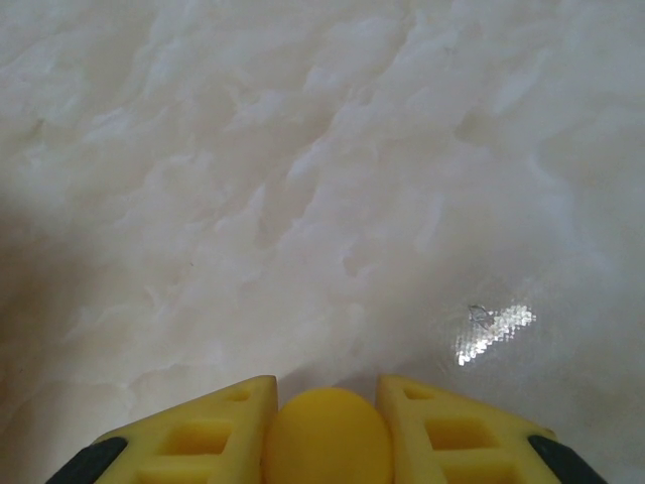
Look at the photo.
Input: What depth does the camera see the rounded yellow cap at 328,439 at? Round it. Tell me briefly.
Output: Roughly 0.08 metres from the viewpoint.
